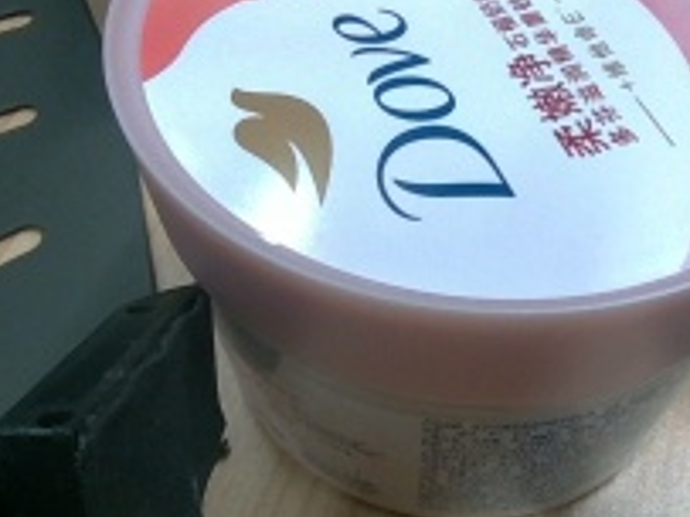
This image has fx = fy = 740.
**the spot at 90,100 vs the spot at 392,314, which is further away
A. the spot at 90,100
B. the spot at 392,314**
A. the spot at 90,100

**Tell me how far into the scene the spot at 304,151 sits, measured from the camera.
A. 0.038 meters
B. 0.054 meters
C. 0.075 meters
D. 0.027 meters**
C. 0.075 meters

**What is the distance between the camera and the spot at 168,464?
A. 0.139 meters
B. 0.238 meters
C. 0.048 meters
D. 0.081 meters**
D. 0.081 meters

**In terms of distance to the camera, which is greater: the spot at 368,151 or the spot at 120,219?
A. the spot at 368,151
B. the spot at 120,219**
B. the spot at 120,219

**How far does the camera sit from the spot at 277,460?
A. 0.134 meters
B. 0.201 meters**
A. 0.134 meters

